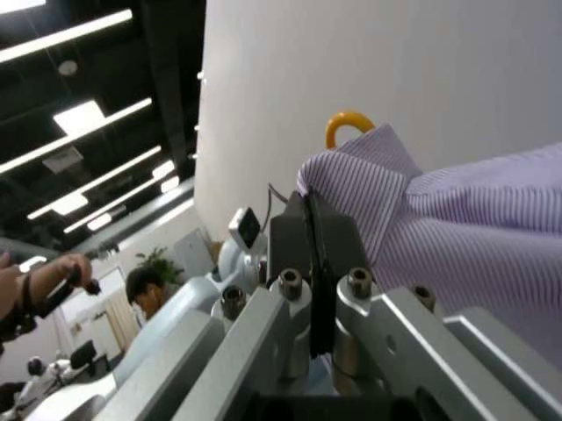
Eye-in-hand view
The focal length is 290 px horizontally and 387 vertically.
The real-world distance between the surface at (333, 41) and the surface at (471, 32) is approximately 40.7 cm.
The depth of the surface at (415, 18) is 68.9 cm.
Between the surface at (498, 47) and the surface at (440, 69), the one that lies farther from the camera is the surface at (440, 69).
